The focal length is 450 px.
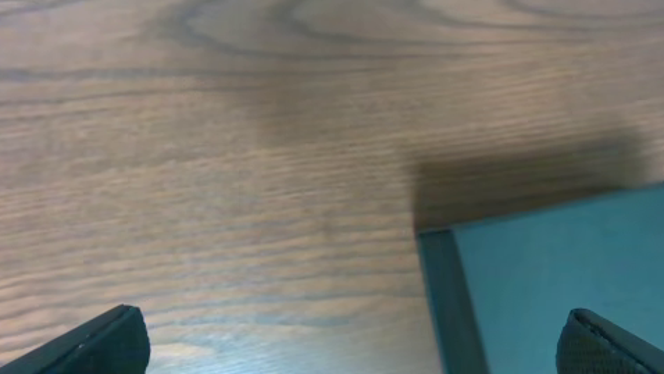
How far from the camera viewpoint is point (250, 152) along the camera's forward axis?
35.1cm

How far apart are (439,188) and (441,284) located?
81mm

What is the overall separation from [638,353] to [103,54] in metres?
0.383

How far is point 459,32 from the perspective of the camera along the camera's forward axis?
0.386 meters

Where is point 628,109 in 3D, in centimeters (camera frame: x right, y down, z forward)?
(26.7, -7.0, 39.1)

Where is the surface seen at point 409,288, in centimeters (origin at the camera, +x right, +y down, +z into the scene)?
(5.9, 7.8, 34.7)

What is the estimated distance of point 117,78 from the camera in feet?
1.146

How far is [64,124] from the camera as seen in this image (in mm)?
340

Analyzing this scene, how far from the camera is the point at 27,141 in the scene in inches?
13.20

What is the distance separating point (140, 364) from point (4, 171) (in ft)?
1.007

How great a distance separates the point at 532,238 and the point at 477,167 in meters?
0.106

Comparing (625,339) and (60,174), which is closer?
(625,339)

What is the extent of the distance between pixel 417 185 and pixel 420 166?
16 millimetres

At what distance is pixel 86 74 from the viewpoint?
0.348 meters

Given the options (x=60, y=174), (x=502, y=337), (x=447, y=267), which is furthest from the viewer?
(x=60, y=174)

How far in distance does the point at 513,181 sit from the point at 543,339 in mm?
145

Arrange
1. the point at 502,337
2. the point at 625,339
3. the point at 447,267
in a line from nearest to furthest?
the point at 625,339 → the point at 502,337 → the point at 447,267

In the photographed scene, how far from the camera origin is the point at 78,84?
346 millimetres

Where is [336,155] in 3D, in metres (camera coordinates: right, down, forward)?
(0.004, -0.026, 0.358)

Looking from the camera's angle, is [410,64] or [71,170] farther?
[410,64]

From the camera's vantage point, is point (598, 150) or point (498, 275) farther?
point (598, 150)

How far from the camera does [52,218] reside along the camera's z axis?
0.329m

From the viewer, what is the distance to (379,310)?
1.122 ft
